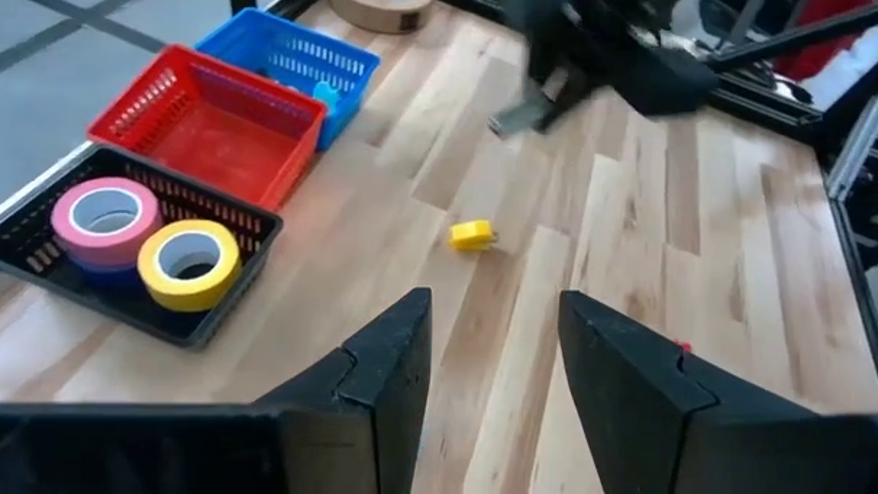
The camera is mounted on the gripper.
Input: The yellow tape roll at pixel (193, 247) sits on which side of the fingers, left or right?
Output: left
Input: What's the depth to the yellow tape roll at pixel (193, 247) (millimetres)? Digits only.
Output: 329
Input: Are the gripper fingertips closer than 700 millimetres to the pink tape roll at pixel (106, 219)? (yes/no)
Output: yes
